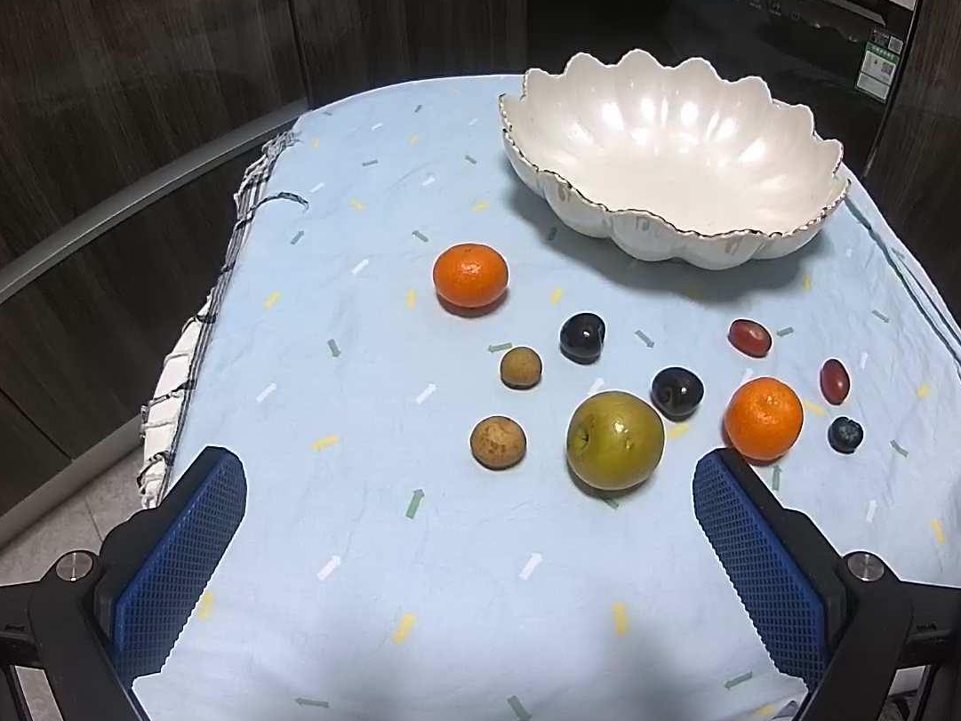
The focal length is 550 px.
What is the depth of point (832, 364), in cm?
28.7
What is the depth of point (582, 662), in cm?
20.1
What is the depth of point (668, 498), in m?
0.255
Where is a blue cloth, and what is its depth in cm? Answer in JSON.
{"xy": [388, 581], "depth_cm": 23.3}
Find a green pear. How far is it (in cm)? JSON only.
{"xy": [614, 439], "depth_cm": 23.8}
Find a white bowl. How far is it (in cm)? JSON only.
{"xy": [670, 164], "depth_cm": 45.5}
